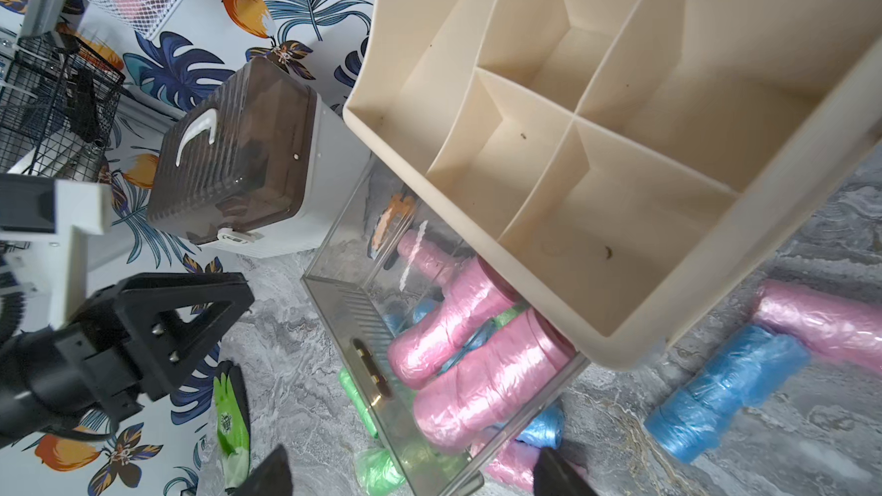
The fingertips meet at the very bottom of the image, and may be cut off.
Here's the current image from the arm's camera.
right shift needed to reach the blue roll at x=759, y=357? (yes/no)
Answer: yes
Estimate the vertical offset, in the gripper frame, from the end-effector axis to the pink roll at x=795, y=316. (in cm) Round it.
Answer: 4 cm down
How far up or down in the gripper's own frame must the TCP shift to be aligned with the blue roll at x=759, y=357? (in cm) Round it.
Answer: 7 cm down
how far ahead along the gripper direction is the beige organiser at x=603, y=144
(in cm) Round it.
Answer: ~6 cm
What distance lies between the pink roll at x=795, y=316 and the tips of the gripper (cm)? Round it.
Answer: ~31 cm
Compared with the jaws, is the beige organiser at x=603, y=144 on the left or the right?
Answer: right
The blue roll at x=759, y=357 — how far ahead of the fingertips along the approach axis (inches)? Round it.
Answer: ~5 in
